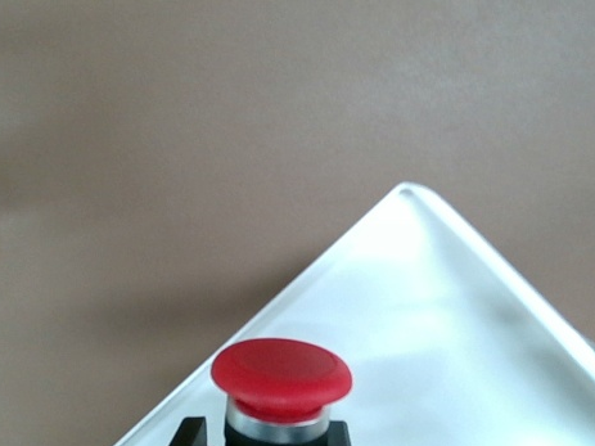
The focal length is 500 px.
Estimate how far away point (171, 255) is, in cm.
36.9
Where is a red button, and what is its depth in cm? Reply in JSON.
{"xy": [280, 379], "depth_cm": 13.4}
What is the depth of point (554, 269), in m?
0.339
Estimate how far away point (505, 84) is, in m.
0.320
